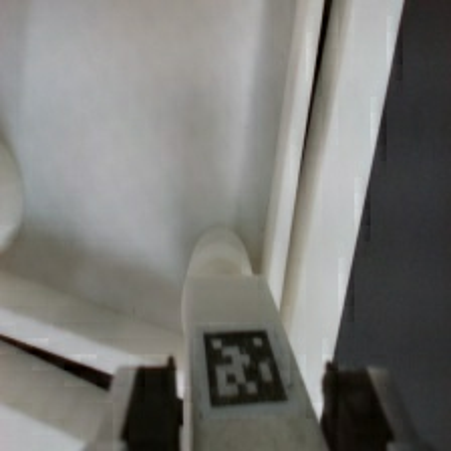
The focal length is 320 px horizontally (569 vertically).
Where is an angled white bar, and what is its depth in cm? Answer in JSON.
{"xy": [349, 95], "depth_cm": 13.3}
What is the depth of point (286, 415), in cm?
7.8
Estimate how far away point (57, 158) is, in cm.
15.4
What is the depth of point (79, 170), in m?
0.155
